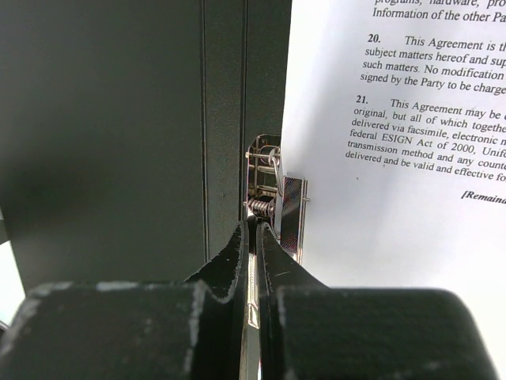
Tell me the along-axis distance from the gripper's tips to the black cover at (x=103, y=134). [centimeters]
7 centimeters
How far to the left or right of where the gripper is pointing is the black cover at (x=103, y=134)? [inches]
Left 4 inches
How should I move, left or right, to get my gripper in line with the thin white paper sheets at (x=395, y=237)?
Right
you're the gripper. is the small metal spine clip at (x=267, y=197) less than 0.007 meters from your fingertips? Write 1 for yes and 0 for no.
0
